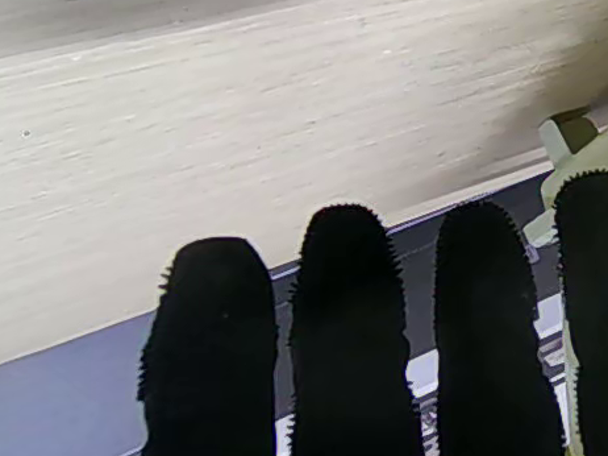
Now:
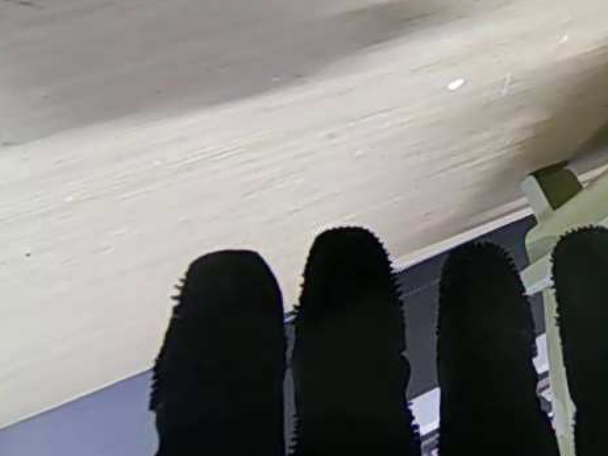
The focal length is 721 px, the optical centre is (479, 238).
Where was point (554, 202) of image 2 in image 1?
[574, 146]
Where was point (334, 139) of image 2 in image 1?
[364, 27]
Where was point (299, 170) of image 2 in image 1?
[322, 66]
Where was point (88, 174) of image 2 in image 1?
[99, 26]
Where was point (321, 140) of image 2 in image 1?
[350, 26]
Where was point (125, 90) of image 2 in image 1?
out of view
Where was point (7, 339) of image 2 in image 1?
out of view
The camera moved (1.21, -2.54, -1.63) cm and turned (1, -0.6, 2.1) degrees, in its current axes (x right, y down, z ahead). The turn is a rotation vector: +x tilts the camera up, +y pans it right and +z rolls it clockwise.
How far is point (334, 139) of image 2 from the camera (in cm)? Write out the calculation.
In image 1: (364, 27)
Lens distortion: small
Corrected for the turn = (364, 27) rotated by (-1, 0.6, -2.1) degrees = (365, 45)
Parallax in y = 45 - 139 = -94 px
Pixels from centre = 45 - 238 = -193 px
Depth = (focal length · move down - pixels from centre · move ahead) / parallax = (721 · (-2.54) - (-193) · (-1.63)) / (-94) = (-1831.34 - 314.59) / (-94) = -2145.93 / (-94) = 22.8 cm
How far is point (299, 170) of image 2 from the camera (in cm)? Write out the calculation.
In image 1: (322, 66)
Lens distortion: small
Corrected for the turn = (322, 66) rotated by (-1, 0.6, -2.1) degrees = (325, 85)
Parallax in y = 85 - 170 = -85 px
Pixels from centre = 85 - 238 = -153 px
Depth = (focal length · move down - pixels from centre · move ahead) / parallax = (721 · (-2.54) - (-153) · (-1.63)) / (-85) = (-1831.34 - 249.39) / (-85) = -2080.73 / (-85) = 24.5 cm
